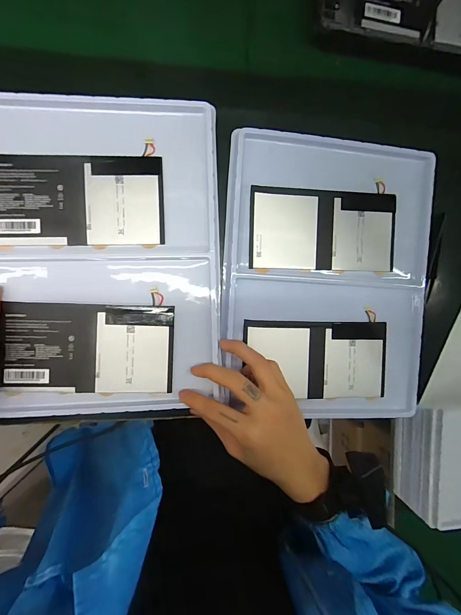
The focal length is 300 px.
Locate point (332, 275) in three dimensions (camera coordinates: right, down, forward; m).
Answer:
(0.120, -0.037, 0.356)

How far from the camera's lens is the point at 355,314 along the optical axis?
36.7 centimetres

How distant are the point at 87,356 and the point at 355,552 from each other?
34.2 centimetres

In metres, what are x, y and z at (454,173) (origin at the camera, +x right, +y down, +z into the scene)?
(0.278, -0.166, 0.374)

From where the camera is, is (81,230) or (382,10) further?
(382,10)

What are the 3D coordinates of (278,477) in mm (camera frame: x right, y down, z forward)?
(48, 169, 299)

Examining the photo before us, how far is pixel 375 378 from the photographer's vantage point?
1.210ft

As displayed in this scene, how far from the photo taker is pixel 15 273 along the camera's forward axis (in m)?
0.307

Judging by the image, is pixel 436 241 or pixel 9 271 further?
pixel 436 241

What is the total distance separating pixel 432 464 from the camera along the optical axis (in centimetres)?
54.7

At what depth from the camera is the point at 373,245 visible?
35.7cm

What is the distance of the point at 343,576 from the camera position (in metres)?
0.256

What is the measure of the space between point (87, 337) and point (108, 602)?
0.689 ft

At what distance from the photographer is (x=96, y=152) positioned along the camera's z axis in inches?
12.24

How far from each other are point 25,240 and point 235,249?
0.216 metres

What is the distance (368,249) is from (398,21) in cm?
26.0

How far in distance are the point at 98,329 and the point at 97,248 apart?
84 millimetres

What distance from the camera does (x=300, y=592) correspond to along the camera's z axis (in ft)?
0.823

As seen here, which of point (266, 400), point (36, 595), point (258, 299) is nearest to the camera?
point (36, 595)

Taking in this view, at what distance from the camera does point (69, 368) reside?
12.20 inches

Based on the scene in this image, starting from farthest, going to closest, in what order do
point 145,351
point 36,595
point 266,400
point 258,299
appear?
point 258,299 > point 145,351 > point 266,400 > point 36,595

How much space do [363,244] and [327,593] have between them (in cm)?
33.4
